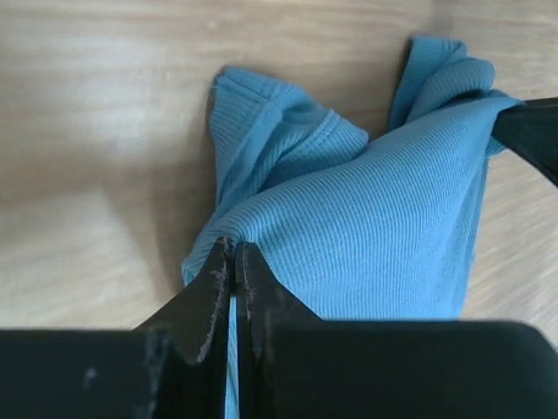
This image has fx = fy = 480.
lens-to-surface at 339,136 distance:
18 cm.
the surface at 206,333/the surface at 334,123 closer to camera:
The surface at 206,333.
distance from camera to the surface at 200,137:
17 cm.
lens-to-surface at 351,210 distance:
17 cm.
